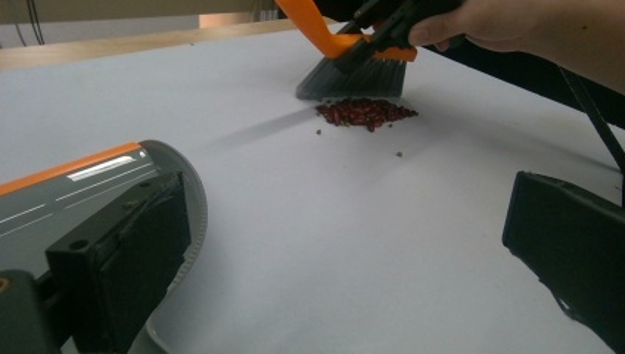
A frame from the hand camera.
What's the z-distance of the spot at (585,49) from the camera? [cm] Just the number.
29.2
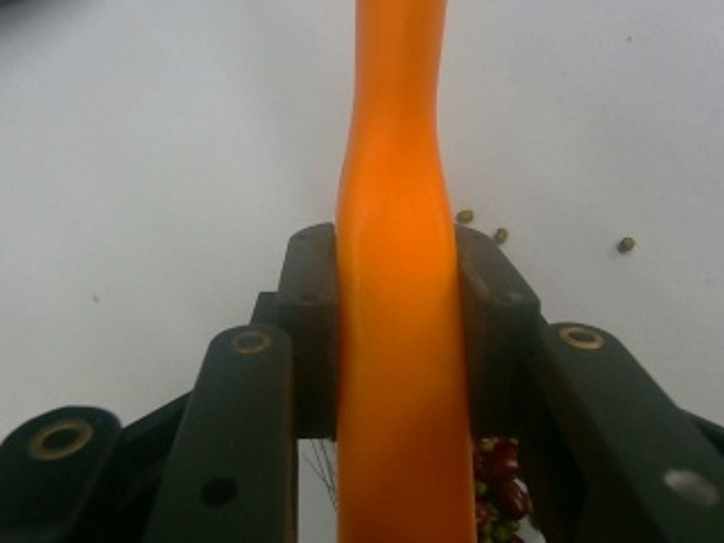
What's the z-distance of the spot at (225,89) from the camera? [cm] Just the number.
18.6
